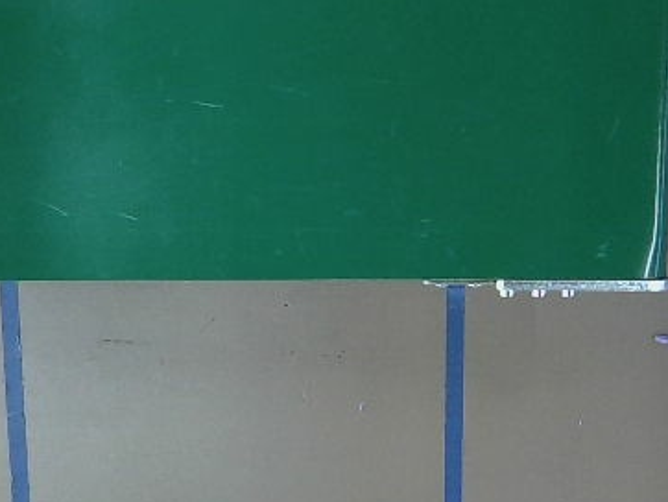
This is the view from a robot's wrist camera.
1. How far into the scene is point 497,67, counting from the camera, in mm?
382 millimetres
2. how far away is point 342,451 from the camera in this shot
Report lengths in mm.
480 millimetres
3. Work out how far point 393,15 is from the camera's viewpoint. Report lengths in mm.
378 millimetres
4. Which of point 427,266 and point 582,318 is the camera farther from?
Point 582,318
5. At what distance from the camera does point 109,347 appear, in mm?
472 millimetres
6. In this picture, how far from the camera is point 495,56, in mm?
381 millimetres
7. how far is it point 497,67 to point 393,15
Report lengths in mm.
52 millimetres
